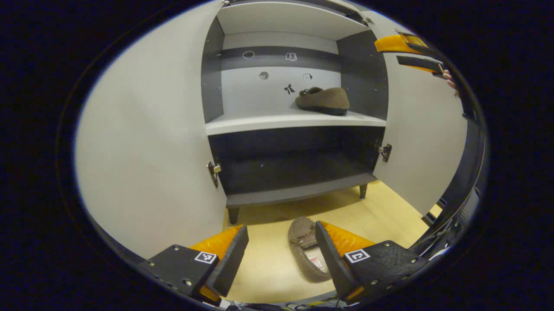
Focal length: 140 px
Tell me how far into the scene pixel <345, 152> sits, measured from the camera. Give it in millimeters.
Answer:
Approximately 525 millimeters
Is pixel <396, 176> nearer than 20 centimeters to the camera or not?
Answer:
No
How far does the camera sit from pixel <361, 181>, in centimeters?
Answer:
Approximately 35.9 centimeters
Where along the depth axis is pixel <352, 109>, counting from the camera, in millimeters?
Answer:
Approximately 451 millimeters
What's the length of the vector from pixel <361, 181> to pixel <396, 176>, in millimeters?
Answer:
Approximately 115 millimeters
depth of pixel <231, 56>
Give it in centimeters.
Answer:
Approximately 36.7 centimeters
